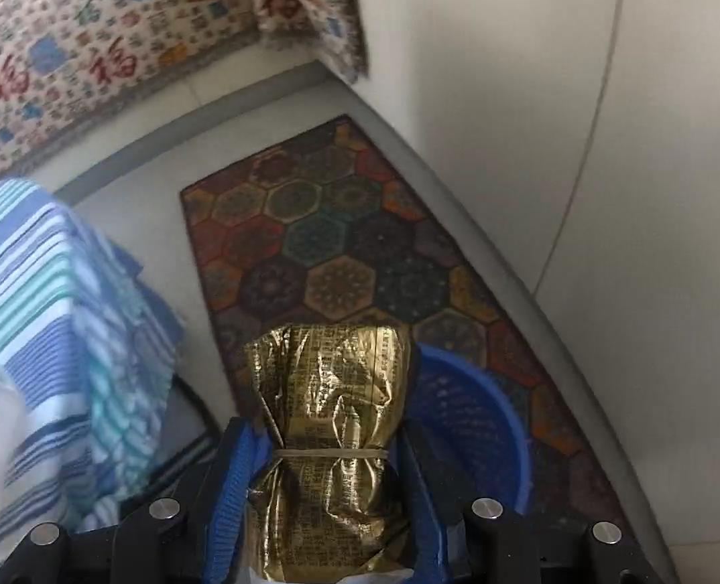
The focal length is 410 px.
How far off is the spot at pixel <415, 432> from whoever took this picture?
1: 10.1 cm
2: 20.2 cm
1: 10.1 cm

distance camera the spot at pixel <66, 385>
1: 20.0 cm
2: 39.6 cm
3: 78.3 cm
1: 20.0 cm

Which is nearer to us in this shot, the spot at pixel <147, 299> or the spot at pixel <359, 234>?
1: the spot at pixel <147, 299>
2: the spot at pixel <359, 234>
1: the spot at pixel <147, 299>

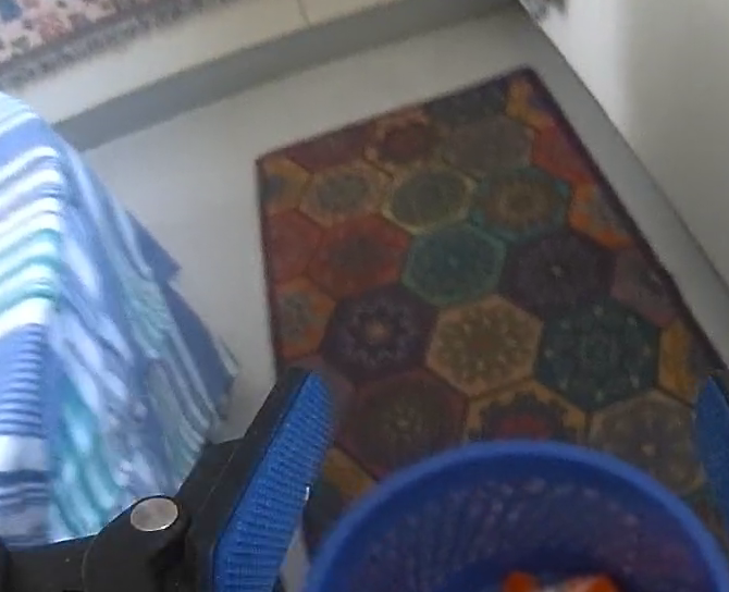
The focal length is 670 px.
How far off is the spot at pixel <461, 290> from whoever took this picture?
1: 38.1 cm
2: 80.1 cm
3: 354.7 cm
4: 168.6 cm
2: 80.1 cm

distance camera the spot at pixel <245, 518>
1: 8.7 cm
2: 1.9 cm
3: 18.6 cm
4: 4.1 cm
1: 8.7 cm

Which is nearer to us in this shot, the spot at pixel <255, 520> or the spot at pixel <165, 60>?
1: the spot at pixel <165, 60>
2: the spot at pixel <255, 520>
2: the spot at pixel <255, 520>

